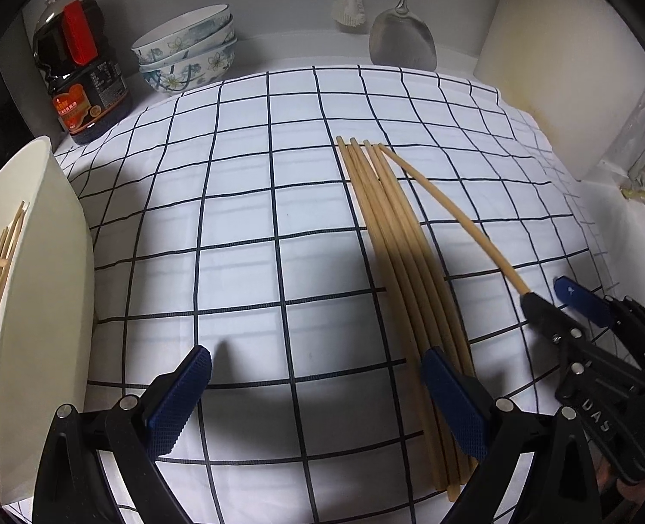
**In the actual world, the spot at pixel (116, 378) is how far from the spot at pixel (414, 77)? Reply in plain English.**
A straight line from the spot at pixel (116, 378) to the spot at pixel (414, 77) would be 14.3 inches long.

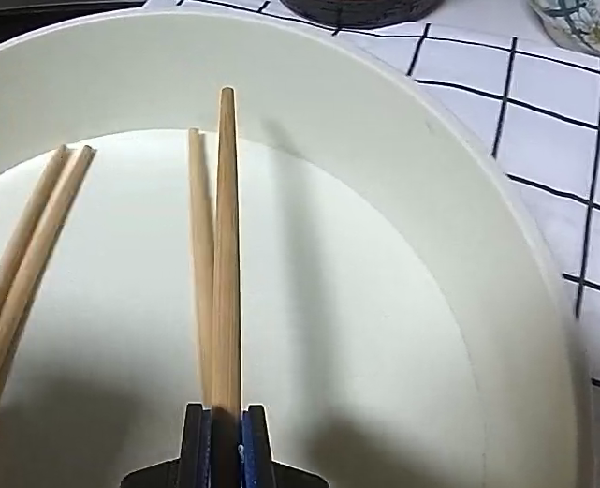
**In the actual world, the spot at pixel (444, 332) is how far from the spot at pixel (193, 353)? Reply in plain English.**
A straight line from the spot at pixel (444, 332) to the spot at pixel (193, 353) would be 3.2 inches long.

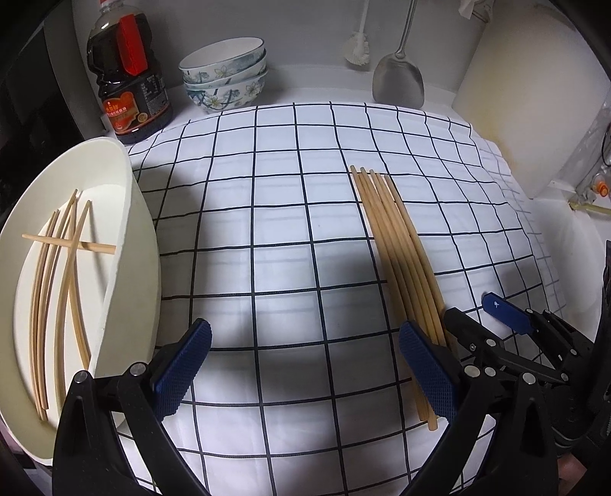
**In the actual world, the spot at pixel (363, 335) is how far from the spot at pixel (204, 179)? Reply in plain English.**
A straight line from the spot at pixel (363, 335) to the spot at pixel (204, 179) would be 7.9 inches long.

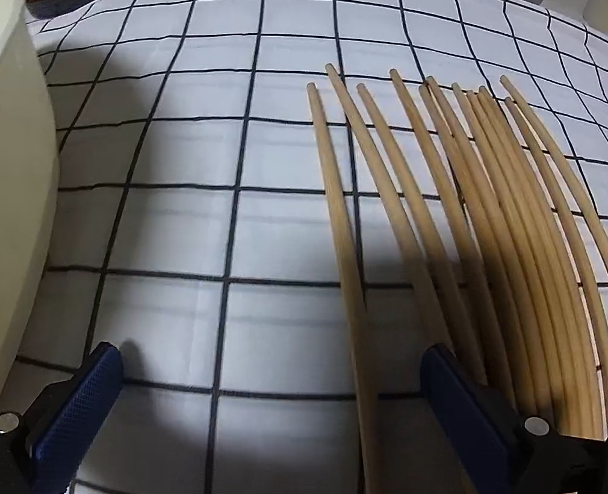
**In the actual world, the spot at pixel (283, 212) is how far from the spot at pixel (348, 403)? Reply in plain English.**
A straight line from the spot at pixel (283, 212) to the spot at pixel (348, 403) would be 2.9 inches long.

